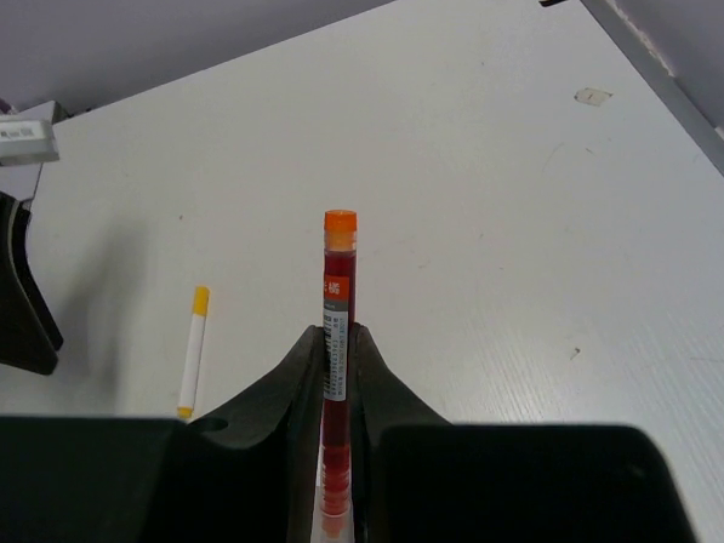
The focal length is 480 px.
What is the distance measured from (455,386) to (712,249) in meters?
0.227

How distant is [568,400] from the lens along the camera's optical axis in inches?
13.21

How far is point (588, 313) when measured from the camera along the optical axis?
364 millimetres

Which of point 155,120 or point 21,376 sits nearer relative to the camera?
point 21,376

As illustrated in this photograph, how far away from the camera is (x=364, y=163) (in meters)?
0.496

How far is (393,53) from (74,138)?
1.458 ft

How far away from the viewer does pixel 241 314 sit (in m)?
0.436

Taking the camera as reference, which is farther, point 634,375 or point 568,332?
point 568,332

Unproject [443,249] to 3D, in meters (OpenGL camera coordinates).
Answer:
(0.072, 0.020, -0.422)

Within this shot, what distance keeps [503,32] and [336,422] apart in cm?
53.9

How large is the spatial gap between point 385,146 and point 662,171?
0.257m

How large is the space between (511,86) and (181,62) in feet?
1.536

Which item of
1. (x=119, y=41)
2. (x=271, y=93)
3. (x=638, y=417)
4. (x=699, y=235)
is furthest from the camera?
(x=119, y=41)

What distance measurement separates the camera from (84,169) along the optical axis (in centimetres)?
60.7

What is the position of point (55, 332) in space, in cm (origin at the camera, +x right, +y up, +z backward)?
(-26.5, -5.3, -40.4)

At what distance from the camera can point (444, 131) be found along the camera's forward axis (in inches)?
19.37

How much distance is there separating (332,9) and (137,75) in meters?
0.298

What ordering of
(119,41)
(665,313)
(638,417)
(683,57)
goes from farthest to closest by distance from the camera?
(119,41) → (683,57) → (665,313) → (638,417)

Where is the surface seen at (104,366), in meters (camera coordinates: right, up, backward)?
(-0.244, -0.090, -0.443)

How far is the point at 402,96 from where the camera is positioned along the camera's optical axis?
20.98 inches

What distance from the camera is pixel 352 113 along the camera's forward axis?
53.9 cm

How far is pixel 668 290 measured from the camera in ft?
1.177

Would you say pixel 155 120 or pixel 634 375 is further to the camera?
pixel 155 120
